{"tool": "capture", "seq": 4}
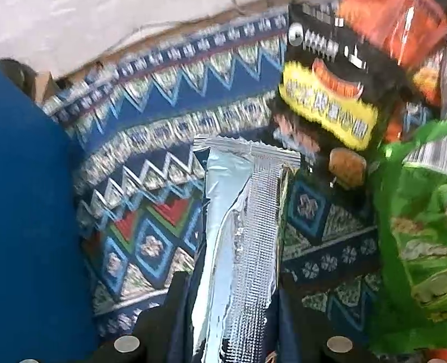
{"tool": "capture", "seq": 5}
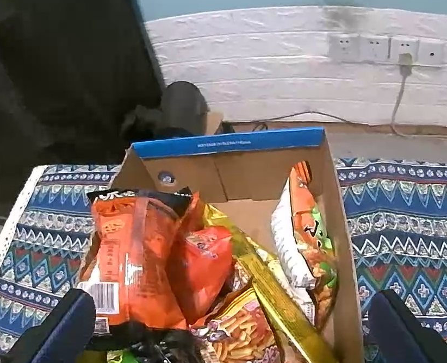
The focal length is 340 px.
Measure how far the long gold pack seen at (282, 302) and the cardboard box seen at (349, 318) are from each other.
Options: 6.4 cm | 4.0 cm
6.4 cm
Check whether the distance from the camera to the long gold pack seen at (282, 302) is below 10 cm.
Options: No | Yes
No
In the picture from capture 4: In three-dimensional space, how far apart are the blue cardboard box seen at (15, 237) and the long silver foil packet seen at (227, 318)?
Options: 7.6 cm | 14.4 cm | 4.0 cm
14.4 cm
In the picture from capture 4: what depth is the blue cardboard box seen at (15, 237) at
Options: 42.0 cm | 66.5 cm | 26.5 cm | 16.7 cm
16.7 cm
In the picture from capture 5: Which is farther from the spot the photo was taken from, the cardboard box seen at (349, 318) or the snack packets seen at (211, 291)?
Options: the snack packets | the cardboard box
the snack packets
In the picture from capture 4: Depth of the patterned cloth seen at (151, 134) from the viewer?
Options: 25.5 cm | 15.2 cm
25.5 cm
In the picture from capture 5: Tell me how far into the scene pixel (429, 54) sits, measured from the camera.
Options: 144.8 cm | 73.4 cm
73.4 cm
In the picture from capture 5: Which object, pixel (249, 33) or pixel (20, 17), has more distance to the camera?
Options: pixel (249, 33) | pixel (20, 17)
pixel (249, 33)
